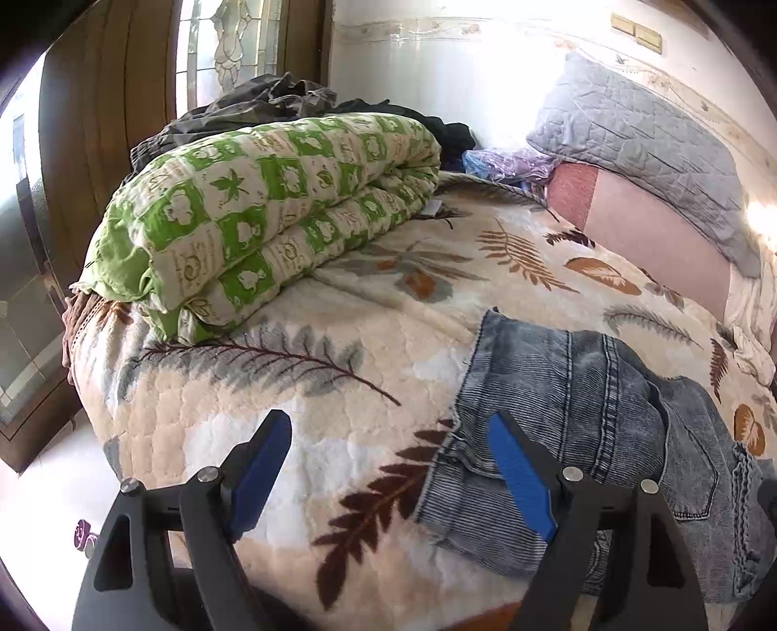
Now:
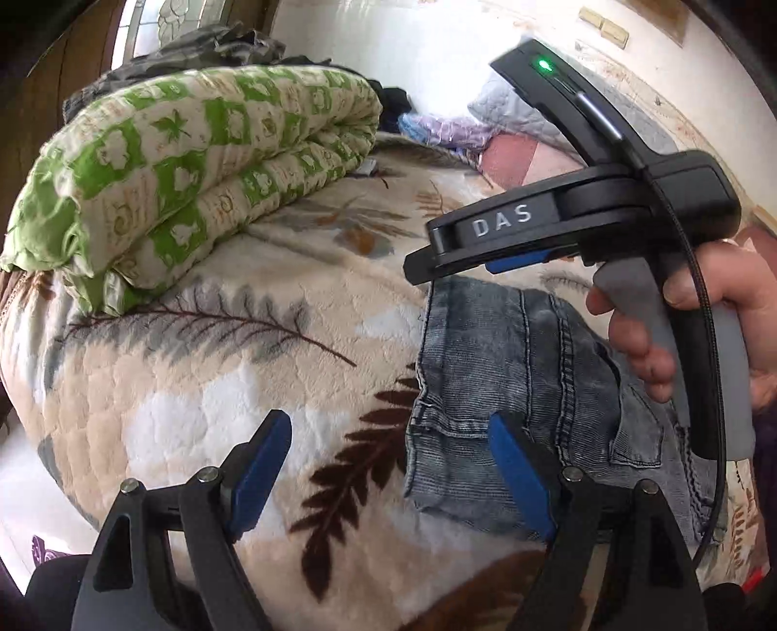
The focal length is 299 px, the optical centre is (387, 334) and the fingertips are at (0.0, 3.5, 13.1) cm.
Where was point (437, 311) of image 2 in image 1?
[481, 355]
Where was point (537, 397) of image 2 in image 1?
[571, 445]
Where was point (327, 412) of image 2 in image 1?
[366, 445]
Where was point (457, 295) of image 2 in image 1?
[502, 339]
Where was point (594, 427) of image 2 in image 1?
[629, 477]
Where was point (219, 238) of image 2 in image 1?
[285, 282]
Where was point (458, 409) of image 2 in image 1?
[486, 449]
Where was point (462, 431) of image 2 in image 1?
[486, 470]
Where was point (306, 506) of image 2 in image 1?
[332, 524]
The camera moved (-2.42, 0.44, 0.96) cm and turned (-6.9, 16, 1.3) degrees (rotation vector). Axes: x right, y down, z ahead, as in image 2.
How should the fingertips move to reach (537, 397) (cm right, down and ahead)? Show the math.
Same point in image 1: (571, 445)
Lens distortion: too large to triangulate
Depth ≈ 15.1 cm
Right of the camera ≈ 8.5 cm
Down from the camera ≈ 3.6 cm
From the fingertips = (right, down, depth) - fingertips = (8.5, 3.6, 15.1) - (0.0, 3.5, 13.1) = (8.5, 0.1, 2.0) cm
If I closed now, would that point be between the fingertips? no
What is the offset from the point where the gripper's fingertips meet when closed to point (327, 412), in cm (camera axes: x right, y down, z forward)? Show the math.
Same point in image 1: (366, 445)
Lens distortion: small
With the camera's turn undone = (366, 445) rotated by (6.9, -16, -1.3) degrees = (283, 412)
Parallax in x = 283 - 327 = -44 px
Pixels from centre = 283 - 387 = -104 px
Depth = (focal length × move right - pixels from centre × move ahead) / parallax = (299 × (-2.42) - (-104) × 0.96) / (-44) = (-723.58 - (-99.84)) / (-44) = -623.74 / (-44) = 14.2 cm
Right of the camera ≈ -3.0 cm
Down from the camera ≈ 3.9 cm
From the fingertips = (right, down, depth) - fingertips = (-3.0, 3.9, 14.2) - (0.0, 3.5, 13.1) = (-3.0, 0.4, 1.1) cm
If I closed now, would that point be between the fingertips? maybe
